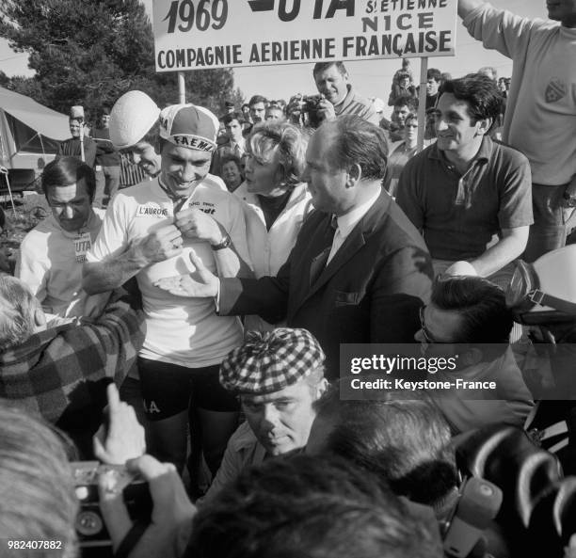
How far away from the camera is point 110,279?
1985 mm

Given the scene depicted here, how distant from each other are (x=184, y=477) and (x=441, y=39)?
9.71 feet

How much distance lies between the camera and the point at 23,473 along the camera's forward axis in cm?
74

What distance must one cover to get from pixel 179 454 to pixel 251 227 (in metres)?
1.04

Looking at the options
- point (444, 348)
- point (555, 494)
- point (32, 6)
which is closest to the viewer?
point (555, 494)

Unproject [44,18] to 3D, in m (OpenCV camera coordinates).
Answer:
(-13.94, -14.94, 30.38)

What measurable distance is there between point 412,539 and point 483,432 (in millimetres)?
693

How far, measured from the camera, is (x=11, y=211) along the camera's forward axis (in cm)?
1130

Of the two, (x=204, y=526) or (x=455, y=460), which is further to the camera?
(x=455, y=460)

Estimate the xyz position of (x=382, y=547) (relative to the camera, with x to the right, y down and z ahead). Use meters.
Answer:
(0.11, 0.31, 0.62)

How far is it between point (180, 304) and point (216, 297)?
174 millimetres

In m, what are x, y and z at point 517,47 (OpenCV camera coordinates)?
(1.21, -1.22, 2.79)

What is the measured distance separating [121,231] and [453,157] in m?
1.64

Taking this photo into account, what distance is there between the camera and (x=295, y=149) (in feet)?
8.53

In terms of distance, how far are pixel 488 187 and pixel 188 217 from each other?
4.87 ft

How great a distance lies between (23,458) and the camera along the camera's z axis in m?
0.76

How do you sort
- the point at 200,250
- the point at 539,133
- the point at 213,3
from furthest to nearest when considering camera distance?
the point at 213,3 > the point at 539,133 > the point at 200,250

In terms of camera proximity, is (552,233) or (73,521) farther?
(552,233)

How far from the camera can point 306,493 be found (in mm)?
660

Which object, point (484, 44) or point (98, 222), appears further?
point (484, 44)

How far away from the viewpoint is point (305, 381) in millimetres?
1688

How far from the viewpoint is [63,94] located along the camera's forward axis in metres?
30.9

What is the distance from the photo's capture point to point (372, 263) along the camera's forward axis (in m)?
1.84
